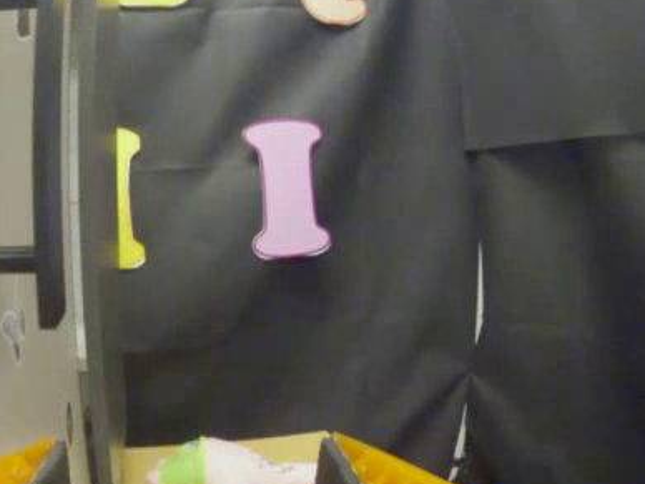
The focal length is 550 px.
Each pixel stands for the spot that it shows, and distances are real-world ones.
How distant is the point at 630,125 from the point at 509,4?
206 mm

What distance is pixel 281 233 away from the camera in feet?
1.76

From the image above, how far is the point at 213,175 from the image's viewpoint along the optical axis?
0.51m

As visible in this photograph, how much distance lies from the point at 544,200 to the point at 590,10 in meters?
0.23

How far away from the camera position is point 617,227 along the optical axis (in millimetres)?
472

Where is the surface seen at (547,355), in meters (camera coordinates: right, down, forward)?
(0.264, 0.141, 0.562)

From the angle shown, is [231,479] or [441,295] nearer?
[231,479]

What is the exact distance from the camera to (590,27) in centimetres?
44.5

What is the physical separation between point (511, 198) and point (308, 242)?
23.9 cm

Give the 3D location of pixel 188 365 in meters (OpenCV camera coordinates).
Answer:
(-0.132, 0.143, 0.515)

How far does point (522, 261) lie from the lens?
0.57 meters

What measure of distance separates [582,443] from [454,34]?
21.78 inches

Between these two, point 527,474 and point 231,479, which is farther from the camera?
point 527,474

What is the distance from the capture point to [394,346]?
0.60 metres

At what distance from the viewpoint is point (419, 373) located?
2.030 ft

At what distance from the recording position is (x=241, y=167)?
521 millimetres

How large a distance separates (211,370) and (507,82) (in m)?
0.47

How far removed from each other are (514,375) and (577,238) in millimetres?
200

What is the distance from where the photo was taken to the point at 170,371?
509mm

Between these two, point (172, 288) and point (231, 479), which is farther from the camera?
point (172, 288)

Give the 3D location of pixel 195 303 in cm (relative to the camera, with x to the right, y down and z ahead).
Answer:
(-12.4, 7.0, 51.2)
